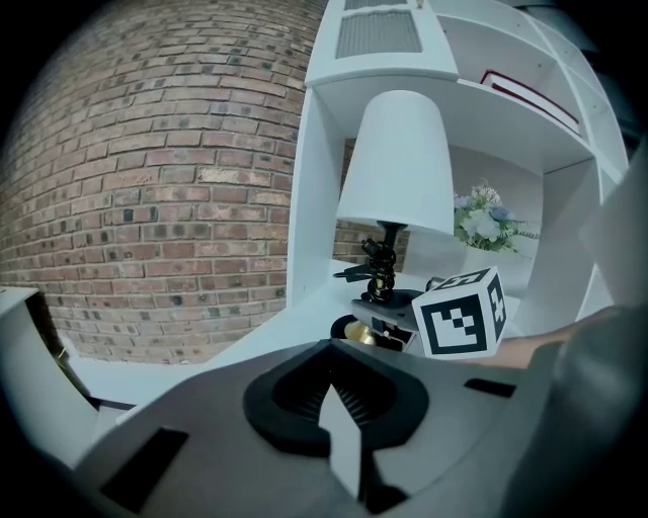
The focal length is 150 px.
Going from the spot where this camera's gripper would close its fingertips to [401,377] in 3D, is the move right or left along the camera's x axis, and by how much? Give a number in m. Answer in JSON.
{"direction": "right", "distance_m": 0.024}

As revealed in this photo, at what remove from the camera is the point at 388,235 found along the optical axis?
20.4 centimetres

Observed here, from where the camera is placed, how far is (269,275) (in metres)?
0.544

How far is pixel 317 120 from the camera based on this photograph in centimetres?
26.6

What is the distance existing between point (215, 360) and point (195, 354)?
0.524 metres

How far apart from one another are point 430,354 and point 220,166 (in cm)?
62.0

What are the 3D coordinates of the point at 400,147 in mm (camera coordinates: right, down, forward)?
(73, -113, 122)

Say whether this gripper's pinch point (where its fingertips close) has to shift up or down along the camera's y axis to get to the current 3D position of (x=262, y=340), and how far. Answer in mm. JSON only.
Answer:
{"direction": "down", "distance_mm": 85}

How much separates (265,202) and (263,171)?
104mm

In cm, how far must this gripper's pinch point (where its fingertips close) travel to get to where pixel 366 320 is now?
10.5

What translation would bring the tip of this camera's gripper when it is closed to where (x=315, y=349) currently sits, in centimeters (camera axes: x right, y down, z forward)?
(-1.5, 0.2, -2.1)

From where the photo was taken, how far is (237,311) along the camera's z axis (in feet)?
1.685

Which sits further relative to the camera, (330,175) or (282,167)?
(282,167)

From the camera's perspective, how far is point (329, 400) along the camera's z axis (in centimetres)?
15.2

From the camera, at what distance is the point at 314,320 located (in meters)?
0.313

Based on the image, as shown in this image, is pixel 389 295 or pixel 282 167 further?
pixel 282 167

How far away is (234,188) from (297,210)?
0.292m

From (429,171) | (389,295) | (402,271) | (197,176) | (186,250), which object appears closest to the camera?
(429,171)

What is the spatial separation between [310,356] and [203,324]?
2.024 ft

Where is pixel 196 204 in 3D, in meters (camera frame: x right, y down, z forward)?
(-0.394, -0.172, 0.365)

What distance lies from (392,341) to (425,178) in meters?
0.220

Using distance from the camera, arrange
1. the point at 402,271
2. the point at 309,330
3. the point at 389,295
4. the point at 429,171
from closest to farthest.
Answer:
the point at 429,171, the point at 389,295, the point at 309,330, the point at 402,271

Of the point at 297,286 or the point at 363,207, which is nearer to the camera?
the point at 363,207

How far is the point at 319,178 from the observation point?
0.336 meters

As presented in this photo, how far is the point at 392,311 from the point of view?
176 mm

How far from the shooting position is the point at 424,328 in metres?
0.118

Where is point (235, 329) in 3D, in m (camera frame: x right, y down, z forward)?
(-0.364, 0.270, 0.525)
